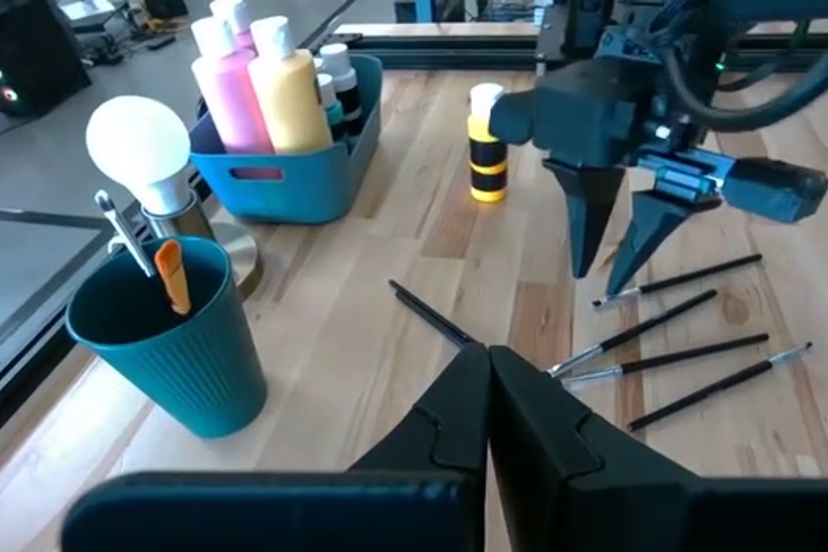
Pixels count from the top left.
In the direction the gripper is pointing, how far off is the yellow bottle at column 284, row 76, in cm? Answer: 31.3
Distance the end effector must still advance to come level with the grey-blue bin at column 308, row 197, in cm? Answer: 33.9
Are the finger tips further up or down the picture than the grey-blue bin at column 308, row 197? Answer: down
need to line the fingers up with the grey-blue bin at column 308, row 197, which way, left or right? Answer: left
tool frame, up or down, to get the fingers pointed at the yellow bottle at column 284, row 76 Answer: up
